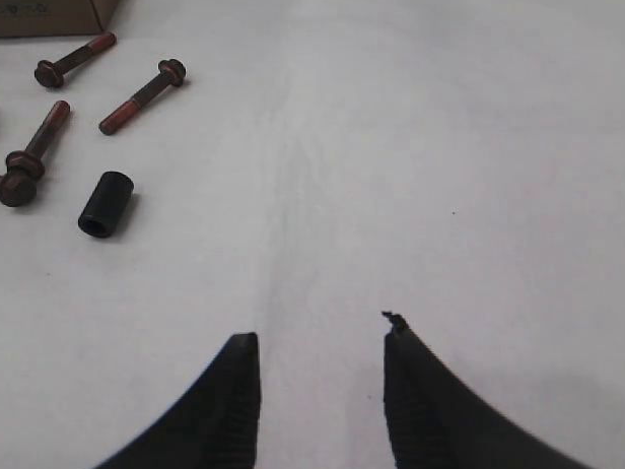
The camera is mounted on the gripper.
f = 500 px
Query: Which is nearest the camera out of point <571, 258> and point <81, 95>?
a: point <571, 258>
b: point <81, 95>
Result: a: point <571, 258>
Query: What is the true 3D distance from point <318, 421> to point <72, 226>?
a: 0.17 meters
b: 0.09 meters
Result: a: 0.17 meters
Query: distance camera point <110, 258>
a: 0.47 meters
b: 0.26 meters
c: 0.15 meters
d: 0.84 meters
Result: b: 0.26 meters
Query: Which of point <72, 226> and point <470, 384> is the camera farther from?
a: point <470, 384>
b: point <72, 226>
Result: b: point <72, 226>
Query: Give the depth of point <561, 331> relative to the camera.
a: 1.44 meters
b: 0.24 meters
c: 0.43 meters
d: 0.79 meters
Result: b: 0.24 meters
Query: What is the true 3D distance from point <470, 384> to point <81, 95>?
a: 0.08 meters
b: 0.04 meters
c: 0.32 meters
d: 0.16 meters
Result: c: 0.32 meters
